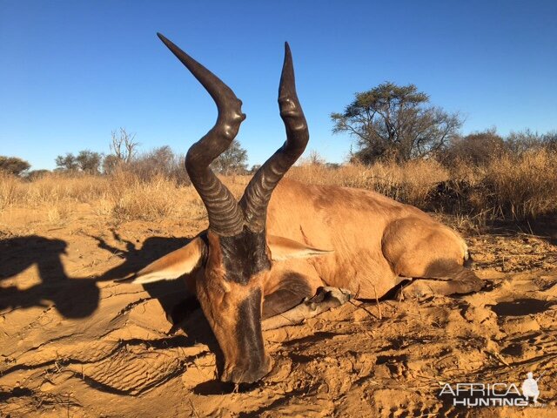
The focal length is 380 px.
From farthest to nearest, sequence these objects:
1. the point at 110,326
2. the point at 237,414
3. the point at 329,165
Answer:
the point at 329,165
the point at 110,326
the point at 237,414

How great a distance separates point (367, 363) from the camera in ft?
9.92

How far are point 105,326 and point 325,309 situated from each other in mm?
2403

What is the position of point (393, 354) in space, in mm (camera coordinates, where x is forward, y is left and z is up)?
(3162, -956, -1209)

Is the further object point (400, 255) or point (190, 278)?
point (400, 255)

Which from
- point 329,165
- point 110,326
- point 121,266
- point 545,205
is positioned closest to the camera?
point 110,326

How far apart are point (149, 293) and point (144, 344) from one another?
1.53 meters

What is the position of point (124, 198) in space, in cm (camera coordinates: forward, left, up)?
(1091, 442, 31)

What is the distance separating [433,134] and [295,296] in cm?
2733

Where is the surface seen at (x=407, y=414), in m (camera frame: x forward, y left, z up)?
(2.41, -0.82, -1.30)

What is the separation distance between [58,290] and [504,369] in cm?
538

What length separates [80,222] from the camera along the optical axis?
9.48 meters

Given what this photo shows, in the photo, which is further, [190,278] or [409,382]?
[190,278]

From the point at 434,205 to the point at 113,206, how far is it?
9360mm

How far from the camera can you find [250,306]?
314 cm

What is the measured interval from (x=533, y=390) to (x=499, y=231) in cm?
624

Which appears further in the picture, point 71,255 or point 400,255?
point 71,255

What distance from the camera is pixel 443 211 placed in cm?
1038

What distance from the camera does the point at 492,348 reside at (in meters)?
3.16

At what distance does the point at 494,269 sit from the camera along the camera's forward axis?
544 centimetres

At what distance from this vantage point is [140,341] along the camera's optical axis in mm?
3758

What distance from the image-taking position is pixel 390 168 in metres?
15.0

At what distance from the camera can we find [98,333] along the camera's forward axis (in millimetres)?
3943
